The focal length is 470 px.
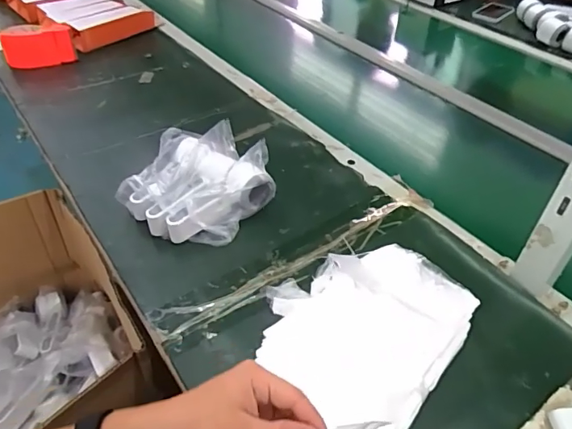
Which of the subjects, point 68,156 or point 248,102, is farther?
point 248,102

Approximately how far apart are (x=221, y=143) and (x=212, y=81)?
35.8cm

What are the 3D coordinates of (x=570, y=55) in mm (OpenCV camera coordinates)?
(693, -388, 1153)

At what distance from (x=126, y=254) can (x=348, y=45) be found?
84.9cm

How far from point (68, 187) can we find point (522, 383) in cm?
66.1

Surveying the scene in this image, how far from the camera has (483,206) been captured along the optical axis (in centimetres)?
249.5

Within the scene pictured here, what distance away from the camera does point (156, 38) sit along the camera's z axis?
114.7cm

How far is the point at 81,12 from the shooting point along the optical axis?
1.11 m

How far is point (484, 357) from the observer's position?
0.52 meters

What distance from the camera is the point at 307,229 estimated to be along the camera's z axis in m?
0.68

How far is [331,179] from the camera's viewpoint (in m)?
0.77

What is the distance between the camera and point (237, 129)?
870 mm

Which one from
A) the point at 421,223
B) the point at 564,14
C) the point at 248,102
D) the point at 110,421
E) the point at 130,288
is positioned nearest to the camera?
the point at 110,421

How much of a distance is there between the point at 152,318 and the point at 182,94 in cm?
55.8

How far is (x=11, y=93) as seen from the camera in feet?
3.02

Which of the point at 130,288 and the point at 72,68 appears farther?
the point at 72,68

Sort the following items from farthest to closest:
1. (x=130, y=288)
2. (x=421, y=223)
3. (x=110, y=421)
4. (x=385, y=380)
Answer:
(x=421, y=223), (x=130, y=288), (x=385, y=380), (x=110, y=421)

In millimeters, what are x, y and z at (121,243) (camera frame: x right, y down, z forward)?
(-230, 40, 650)

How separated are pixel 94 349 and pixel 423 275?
58.6 cm

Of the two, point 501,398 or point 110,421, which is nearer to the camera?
point 110,421

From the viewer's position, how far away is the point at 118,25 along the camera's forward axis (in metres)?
1.09

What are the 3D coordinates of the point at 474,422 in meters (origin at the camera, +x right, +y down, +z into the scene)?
(0.187, 0.206, 0.467)

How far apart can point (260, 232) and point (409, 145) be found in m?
2.25
